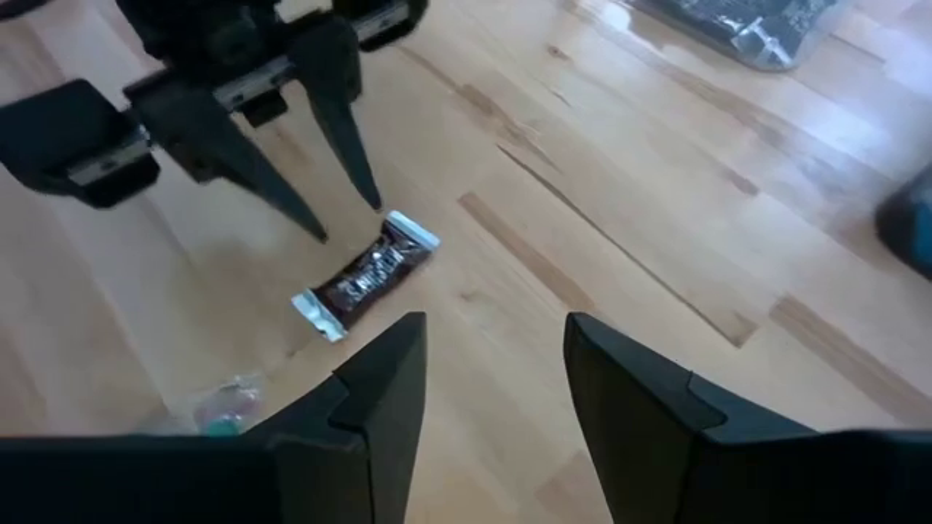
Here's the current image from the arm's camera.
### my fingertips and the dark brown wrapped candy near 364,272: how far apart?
~15.0 cm

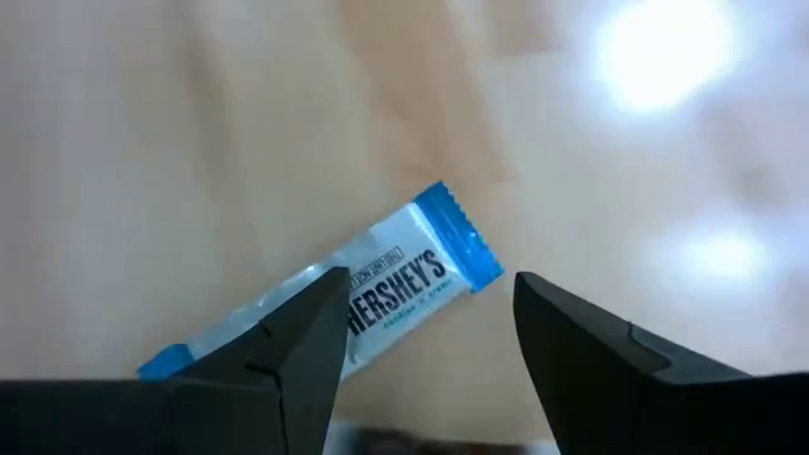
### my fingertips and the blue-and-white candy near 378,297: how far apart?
~1.7 cm

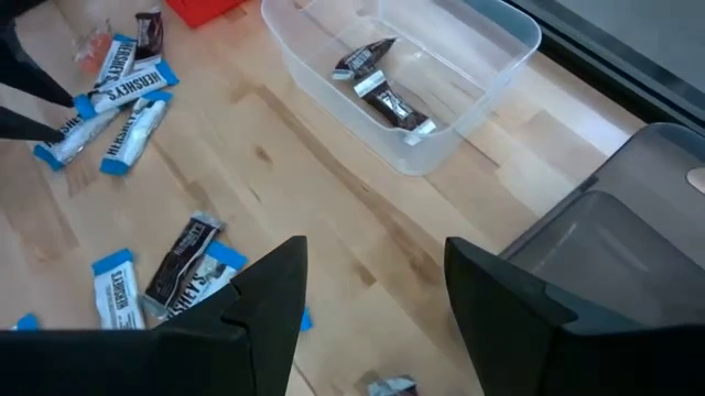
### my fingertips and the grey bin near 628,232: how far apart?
~26.5 cm

